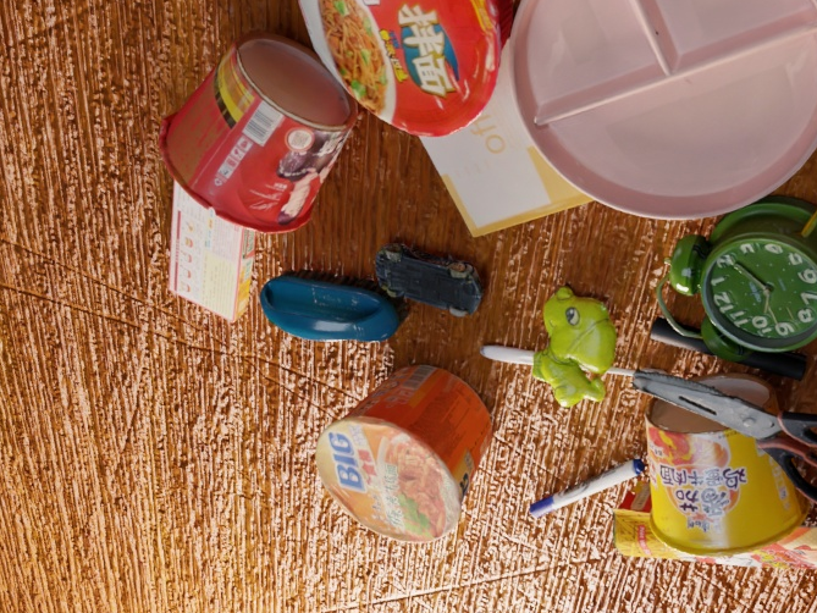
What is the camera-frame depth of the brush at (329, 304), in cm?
103.8
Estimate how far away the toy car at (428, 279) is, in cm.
99.7
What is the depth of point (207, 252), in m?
1.059
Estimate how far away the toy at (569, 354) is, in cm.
97.6
